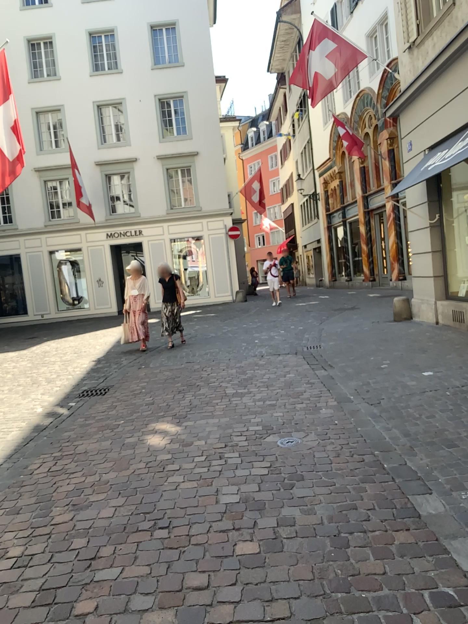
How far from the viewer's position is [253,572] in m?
2.26

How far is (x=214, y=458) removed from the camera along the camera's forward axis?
12.1 ft

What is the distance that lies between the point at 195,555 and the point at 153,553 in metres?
0.21

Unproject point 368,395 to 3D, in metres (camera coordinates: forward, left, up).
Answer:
(4.93, -1.25, -0.80)

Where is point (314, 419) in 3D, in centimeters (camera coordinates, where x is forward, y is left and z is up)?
(439, -67, -91)

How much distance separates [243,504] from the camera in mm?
2924

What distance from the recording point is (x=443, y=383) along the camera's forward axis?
4961 mm

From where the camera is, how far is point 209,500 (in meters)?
3.02

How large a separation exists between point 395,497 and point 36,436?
3.38 metres

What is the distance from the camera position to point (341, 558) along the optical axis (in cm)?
233

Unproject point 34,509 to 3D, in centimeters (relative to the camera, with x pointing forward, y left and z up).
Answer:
(318, 122, -121)

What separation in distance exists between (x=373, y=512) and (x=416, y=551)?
1.30 feet

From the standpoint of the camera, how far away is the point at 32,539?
9.21ft

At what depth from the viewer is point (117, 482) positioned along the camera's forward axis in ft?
11.1

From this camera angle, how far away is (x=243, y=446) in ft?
12.7
